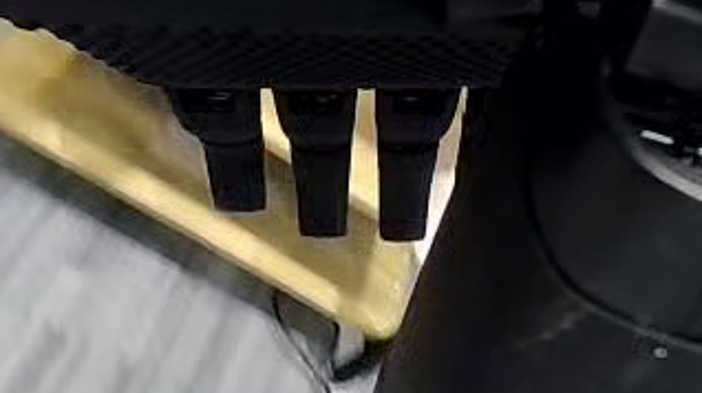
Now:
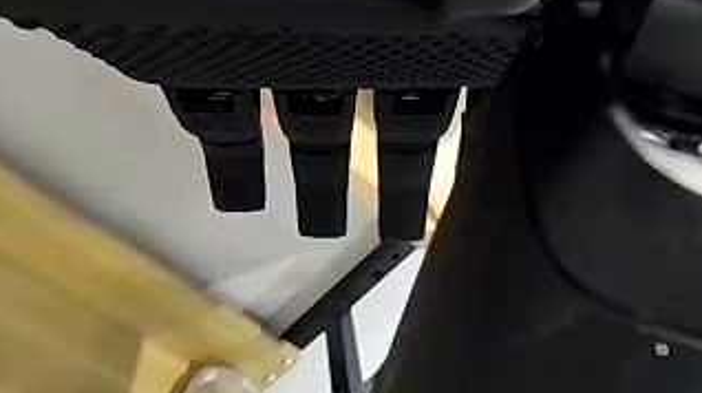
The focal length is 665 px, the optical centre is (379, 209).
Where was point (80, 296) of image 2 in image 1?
hidden
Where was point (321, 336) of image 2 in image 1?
hidden
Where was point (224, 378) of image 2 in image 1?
hidden
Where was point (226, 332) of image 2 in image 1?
hidden
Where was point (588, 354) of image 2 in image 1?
on the gripper
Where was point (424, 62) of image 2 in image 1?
on the gripper
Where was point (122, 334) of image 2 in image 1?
hidden
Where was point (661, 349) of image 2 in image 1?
on the gripper
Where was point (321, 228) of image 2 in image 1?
on the gripper
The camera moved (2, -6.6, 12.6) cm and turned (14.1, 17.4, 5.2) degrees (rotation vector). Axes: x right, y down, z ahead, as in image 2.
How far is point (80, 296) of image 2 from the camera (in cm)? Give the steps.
Same point in image 1: hidden, so can't triangulate
Depth ≈ 62.7 cm
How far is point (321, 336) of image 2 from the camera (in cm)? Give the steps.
Same point in image 1: hidden, so can't triangulate
Depth ≈ 75.9 cm
